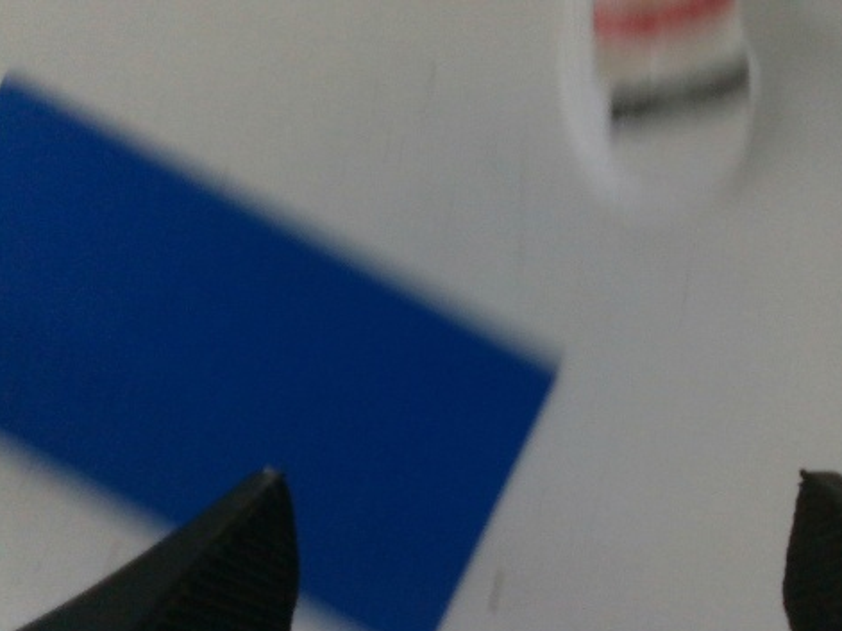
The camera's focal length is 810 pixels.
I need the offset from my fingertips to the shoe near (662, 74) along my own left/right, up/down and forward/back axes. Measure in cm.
right 3.8 cm, then up 6.0 cm, then forward 12.9 cm
